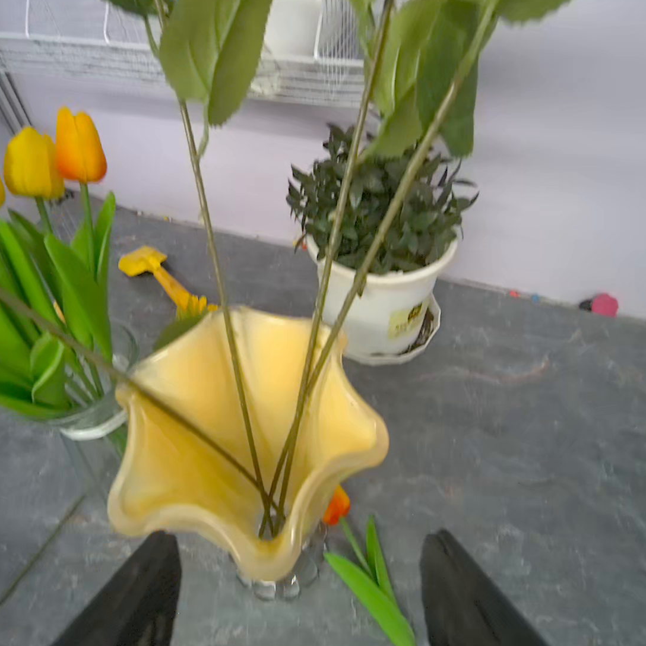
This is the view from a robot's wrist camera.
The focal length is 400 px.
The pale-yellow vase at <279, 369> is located 17.3 centimeters from the end effector's fingertips.
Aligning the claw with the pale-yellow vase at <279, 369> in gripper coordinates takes 1.3 centimeters left and 5.3 centimeters down.
